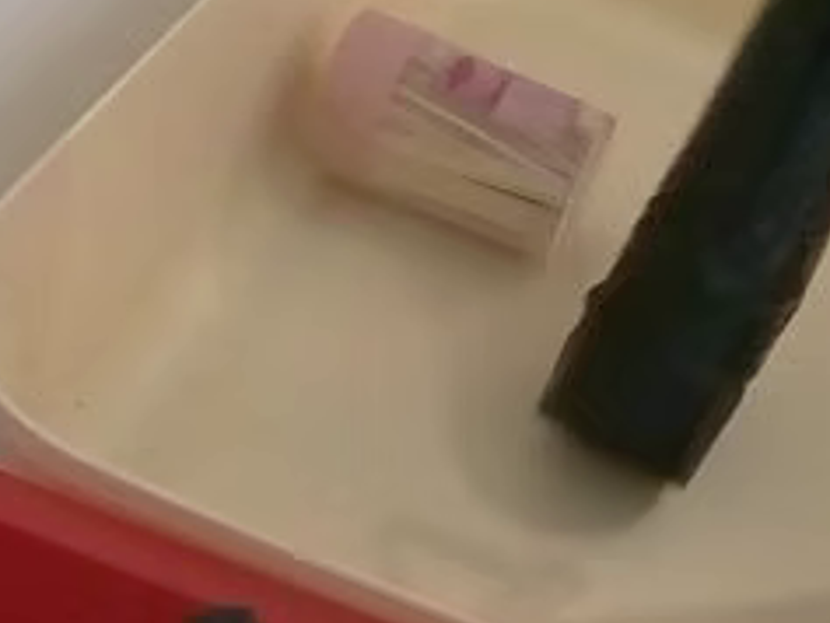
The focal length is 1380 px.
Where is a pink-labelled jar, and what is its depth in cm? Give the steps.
Position in the image: (436, 117)
Opposite edges: (405, 209), (472, 55)
Size in pixels = sqrt((472 - 405)^2 + (209 - 55)^2) = 168 px
True size ≈ 5.0 cm
Depth = focal length * true size / size in pixels = 1380 * 5.0 / 168 = 41.1 cm
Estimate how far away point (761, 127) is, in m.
0.349
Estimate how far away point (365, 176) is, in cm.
42.1
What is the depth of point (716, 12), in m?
0.518
